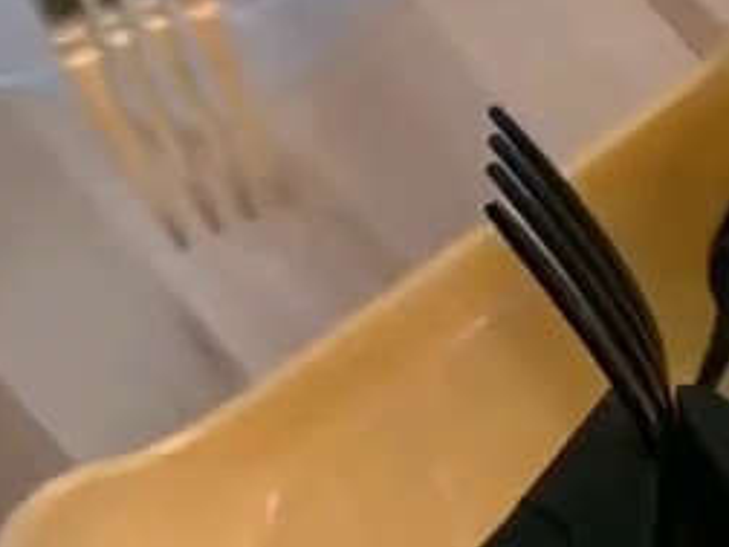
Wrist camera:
How much distance separates the camera from the point at (221, 533)? Tell me briefly.
22.6 cm or so.

Depth to the point at (117, 476), please. Tell me briefly.
The point at (117, 476) sits about 17.7 cm away.

How do the point at (120, 478) and the point at (406, 177) compare, which is closer to the camera? Tell me briefly.
It looks like the point at (120, 478) is nearer.

What distance is the point at (406, 536) from the camera at? Tell me briefly.
Somewhere near 22.6 cm.

From this vantage point, how far off is the point at (374, 125)? Tell me briefly.
The depth is 23.5 cm.

What's the distance to the point at (140, 406) from the camera position? Tell me briefly.
Close to 24.1 cm.

